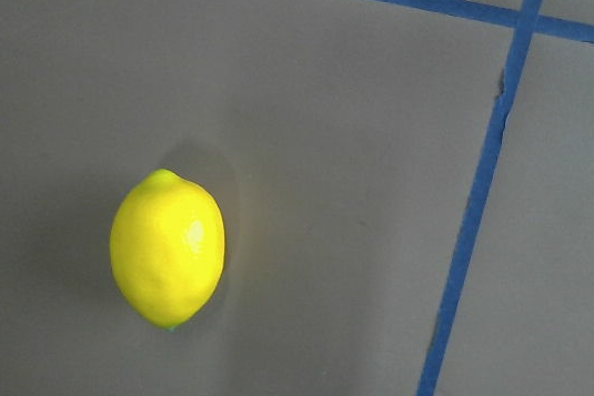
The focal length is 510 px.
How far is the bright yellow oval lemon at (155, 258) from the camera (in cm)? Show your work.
Actual span ≈ 7.2 cm
Opposite edges: (122, 292), (214, 200)
Span in the image = √((214 - 122)² + (292 - 200)²) = 130 px
Distance = focal length × actual span / span in the image = 510 × 7.2 / 130 = 28.2 cm
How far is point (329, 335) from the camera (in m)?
0.32
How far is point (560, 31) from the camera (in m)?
0.29
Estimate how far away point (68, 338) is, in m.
0.36
